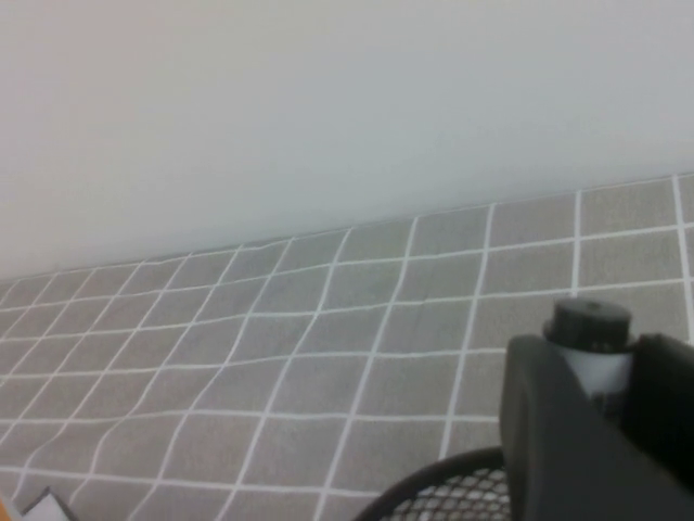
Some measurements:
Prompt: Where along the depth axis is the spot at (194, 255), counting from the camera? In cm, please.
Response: Roughly 51.0 centimetres from the viewpoint.

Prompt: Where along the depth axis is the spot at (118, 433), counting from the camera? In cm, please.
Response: Roughly 36.3 centimetres from the viewpoint.

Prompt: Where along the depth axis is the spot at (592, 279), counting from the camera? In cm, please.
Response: Roughly 33.2 centimetres from the viewpoint.

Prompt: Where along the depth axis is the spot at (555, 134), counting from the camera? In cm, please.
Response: Roughly 38.3 centimetres from the viewpoint.

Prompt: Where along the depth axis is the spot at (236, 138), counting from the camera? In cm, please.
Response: Roughly 44.5 centimetres from the viewpoint.

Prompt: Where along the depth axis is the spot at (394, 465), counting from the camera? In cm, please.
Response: Roughly 28.1 centimetres from the viewpoint.

